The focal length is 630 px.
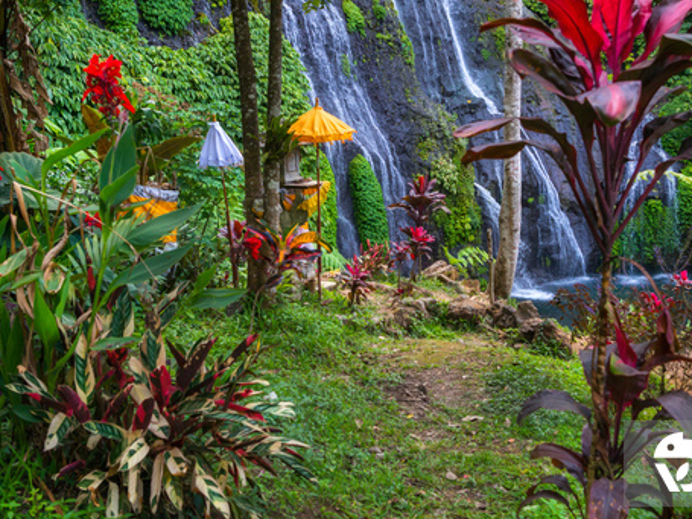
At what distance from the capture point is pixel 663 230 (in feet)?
45.7

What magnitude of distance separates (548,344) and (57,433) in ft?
15.3

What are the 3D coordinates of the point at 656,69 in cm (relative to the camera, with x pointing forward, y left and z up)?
(171, -86, 53)

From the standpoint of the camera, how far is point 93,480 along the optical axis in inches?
83.2

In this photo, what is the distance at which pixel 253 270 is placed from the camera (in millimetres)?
5136

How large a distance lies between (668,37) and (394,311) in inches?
197

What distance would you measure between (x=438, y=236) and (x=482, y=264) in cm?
149

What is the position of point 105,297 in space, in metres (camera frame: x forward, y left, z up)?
(2.30, 0.84, -0.13)

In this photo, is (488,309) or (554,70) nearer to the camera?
(554,70)

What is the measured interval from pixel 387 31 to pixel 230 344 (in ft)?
33.8

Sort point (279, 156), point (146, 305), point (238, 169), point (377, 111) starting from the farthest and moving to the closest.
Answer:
1. point (377, 111)
2. point (238, 169)
3. point (279, 156)
4. point (146, 305)

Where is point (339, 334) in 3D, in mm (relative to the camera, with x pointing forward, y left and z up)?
(5432, 46, -631)

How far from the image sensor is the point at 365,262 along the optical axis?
7.69 meters

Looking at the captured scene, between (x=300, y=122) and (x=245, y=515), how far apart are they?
4.60m

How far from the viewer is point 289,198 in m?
6.44

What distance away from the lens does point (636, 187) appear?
45.5 ft

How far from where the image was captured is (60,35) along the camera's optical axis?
808 centimetres

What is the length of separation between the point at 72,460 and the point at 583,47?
216cm

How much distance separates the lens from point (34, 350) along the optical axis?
238 cm

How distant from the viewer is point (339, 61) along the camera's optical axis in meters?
12.1

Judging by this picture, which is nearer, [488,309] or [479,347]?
[479,347]

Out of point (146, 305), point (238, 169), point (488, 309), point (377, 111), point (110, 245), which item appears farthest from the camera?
point (377, 111)

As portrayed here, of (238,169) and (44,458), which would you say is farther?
(238,169)
